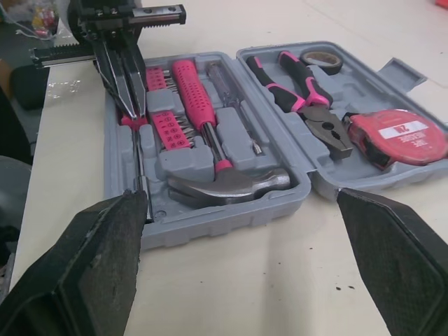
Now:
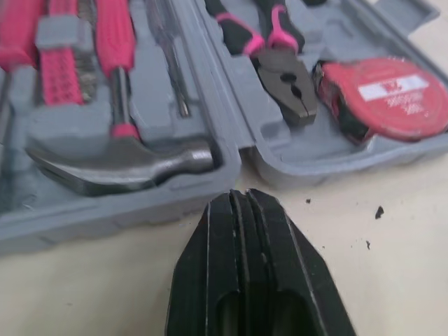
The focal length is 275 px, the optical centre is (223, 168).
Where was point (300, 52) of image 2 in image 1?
[330, 108]
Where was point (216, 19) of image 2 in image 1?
[267, 88]
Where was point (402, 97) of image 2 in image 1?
[410, 136]
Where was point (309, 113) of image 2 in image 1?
[347, 148]
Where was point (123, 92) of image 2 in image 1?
[216, 139]
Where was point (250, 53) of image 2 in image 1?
[297, 110]
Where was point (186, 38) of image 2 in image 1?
[252, 102]
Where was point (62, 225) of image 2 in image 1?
[205, 222]
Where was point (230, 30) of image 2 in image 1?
[279, 94]
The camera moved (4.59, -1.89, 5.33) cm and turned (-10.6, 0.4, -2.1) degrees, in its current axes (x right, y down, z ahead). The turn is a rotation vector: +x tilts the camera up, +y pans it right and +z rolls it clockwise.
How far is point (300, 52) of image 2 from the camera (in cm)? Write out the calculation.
Same point in image 1: (330, 108)
Lens distortion: small
Without the rotation = (330, 108) rotated by (10.6, -0.4, 2.1) degrees = (337, 56)
Parallax in x = 337 - 300 = 37 px
Pixels from centre = 337 - 223 = 114 px
Depth = (focal length * move right - pixels from centre * move ahead) / parallax = (275 * 4.59 - 114 * 5.33) / 37 = (1262.25 - 607.62) / 37 = 654.63 / 37 = 17.7 cm
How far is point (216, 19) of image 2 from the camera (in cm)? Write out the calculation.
Same point in image 1: (267, 88)
Lens distortion: small
Without the rotation = (267, 88) rotated by (10.6, -0.4, 2.1) degrees = (272, 31)
Parallax in x = 272 - 216 = 56 px
Pixels from centre = 272 - 223 = 49 px
Depth = (focal length * move right - pixels from centre * move ahead) / parallax = (275 * 4.59 - 49 * 5.33) / 56 = (1262.25 - 261.17) / 56 = 1001.08 / 56 = 17.9 cm
